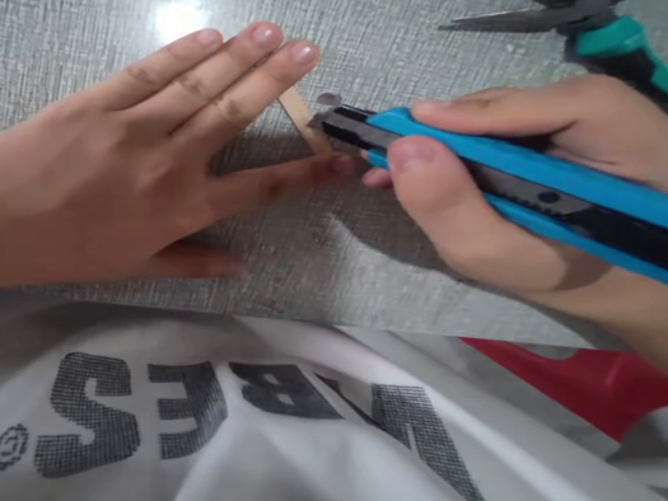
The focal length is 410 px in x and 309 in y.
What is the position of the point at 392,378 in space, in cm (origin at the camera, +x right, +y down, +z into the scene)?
(2.5, 8.5, 25.7)

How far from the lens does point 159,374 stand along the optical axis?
20.8 centimetres

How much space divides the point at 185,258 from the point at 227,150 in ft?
0.23

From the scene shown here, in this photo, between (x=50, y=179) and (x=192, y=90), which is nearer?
(x=50, y=179)

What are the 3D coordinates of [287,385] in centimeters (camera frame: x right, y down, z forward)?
(-2.5, 8.6, 22.2)

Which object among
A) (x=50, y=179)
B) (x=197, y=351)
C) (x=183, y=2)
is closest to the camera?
(x=50, y=179)

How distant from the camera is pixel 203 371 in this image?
22.1 centimetres

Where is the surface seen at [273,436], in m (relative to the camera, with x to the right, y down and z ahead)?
(-0.025, 0.092, 0.177)

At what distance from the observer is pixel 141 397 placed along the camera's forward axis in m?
0.19

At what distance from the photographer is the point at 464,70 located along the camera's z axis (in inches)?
8.13

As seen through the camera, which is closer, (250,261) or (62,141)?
(62,141)

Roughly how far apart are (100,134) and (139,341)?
0.15 m

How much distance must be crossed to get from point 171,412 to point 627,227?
0.617 ft

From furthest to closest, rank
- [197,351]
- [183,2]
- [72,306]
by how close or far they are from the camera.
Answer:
1. [197,351]
2. [72,306]
3. [183,2]

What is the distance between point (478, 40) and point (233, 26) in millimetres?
112

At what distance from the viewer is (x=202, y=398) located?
203 mm

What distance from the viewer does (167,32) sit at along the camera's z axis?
0.14m

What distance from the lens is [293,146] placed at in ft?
0.64

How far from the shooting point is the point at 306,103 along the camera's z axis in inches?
7.23

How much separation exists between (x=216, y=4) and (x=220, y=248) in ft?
0.49

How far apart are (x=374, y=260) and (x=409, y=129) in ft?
0.36

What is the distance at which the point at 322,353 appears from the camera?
262mm

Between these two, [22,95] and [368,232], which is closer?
[22,95]
